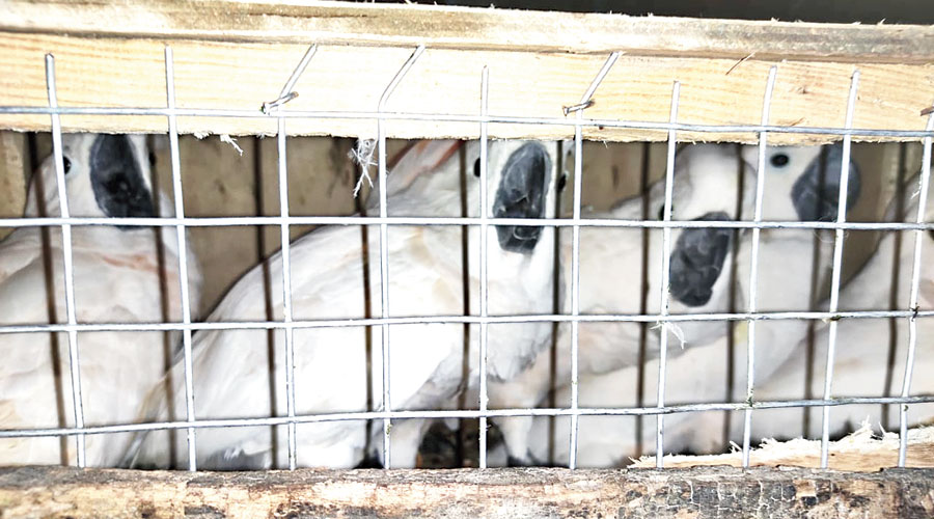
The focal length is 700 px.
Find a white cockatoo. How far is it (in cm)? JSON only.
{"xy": [346, 297], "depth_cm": 42.9}
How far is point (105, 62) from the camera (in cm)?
25.6
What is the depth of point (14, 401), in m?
0.37
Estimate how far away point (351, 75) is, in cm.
26.5
